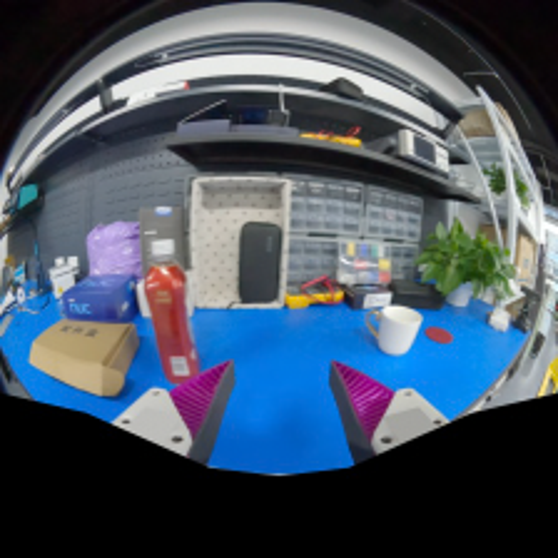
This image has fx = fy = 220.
| which farther point column 155, row 125 or point column 252, row 447 | point column 155, row 125 |
| point column 252, row 447 ↔ point column 432, row 325 distance | 56 cm |
| the purple bag located at column 115, row 247 → the blue box located at column 103, row 300 length | 21 cm |
